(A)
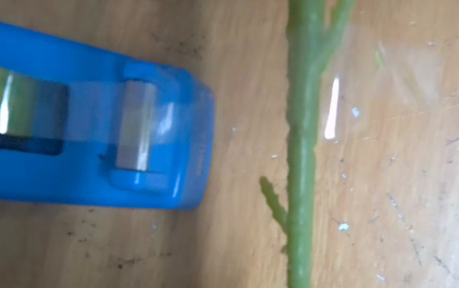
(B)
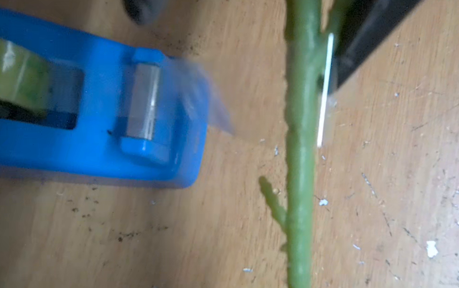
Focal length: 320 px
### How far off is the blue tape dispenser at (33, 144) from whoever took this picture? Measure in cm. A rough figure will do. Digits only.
13

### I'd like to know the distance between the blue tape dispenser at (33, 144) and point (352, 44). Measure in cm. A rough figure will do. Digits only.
12

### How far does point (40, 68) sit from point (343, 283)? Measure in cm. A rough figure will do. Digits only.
15

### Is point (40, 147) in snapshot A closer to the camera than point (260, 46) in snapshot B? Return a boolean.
true

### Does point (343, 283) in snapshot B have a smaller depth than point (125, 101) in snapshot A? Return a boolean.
false

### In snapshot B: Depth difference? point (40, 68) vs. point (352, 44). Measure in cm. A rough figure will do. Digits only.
6

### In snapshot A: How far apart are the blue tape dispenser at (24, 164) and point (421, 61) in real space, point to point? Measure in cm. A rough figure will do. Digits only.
15

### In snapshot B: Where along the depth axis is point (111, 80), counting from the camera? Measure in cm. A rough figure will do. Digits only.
14

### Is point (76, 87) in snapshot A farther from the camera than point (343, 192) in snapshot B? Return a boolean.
false

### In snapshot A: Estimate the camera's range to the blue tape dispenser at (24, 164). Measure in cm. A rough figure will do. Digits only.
11

